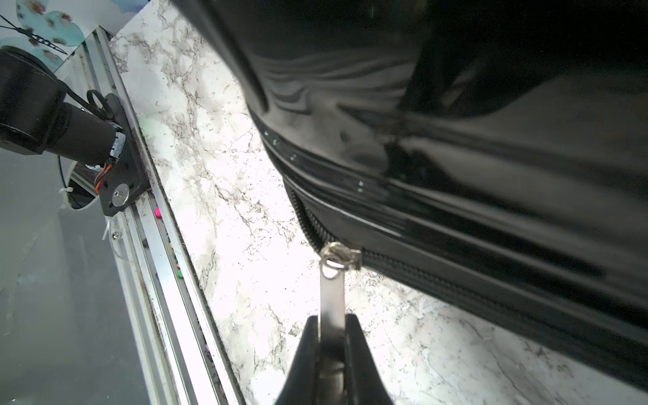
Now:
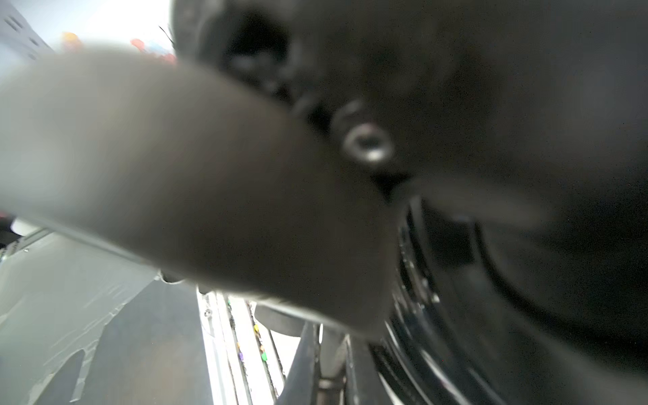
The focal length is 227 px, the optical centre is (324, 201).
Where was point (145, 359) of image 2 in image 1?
[64, 289]
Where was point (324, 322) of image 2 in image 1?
moved
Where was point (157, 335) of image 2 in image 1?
[71, 265]
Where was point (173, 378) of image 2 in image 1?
[92, 304]
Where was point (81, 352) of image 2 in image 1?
[4, 291]
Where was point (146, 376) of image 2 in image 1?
[66, 305]
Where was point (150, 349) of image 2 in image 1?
[67, 279]
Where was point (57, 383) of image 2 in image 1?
out of view
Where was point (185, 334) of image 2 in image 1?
[98, 261]
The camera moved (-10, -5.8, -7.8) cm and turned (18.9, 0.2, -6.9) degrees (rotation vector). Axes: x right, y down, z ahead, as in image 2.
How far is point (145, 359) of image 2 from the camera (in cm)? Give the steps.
Same point in image 1: (64, 289)
Lens distortion: small, but non-square pixels can throw off triangulation
Depth by eye ≈ 33.4 cm
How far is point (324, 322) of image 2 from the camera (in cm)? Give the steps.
Same point in image 1: it moved, so can't triangulate
Depth by eye ≈ 6.7 cm
